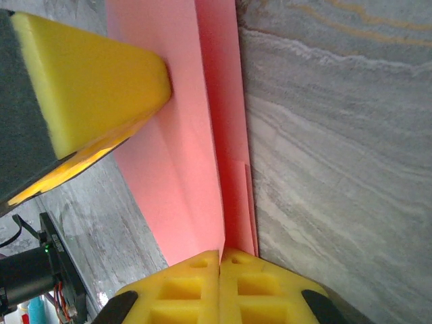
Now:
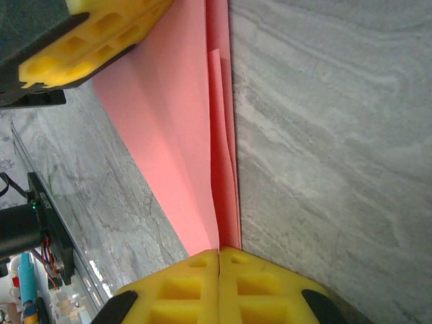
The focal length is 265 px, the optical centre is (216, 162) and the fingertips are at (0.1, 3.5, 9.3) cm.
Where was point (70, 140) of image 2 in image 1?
[84, 192]
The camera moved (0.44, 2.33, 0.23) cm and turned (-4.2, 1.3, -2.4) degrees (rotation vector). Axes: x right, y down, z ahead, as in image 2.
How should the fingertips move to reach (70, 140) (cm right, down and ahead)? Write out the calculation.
Match in image 1: (84, 192)
Lens distortion: small
Without the rotation = (84, 192) rotated by (4.2, -1.3, 2.4) degrees = (76, 167)
Shift in y = 167 - 140 = 27 px
Pixels from centre = 167 - 162 = 5 px
Depth = (focal length * move down - pixels from centre * move ahead) / shift = (265 * 2.33 - 5 * 0.23) / 27 = (617.45 - 1.15) / 27 = 616.3 / 27 = 22.8 cm
Right of the camera = (x - centre x) * depth / focal length = (70 - 216) * 22.8 / 265 = -12.6 cm
Down from the camera = (y - centre y) * depth / focal length = (140 - 162) * 22.8 / 265 = -1.9 cm
Offset = (right, down, depth) - fingertips = (-12.6, -1.9, 22.8) - (0.1, 3.5, 9.3) = (-12.7, -5.4, 13.5) cm
Is that point where the fingertips would close? no
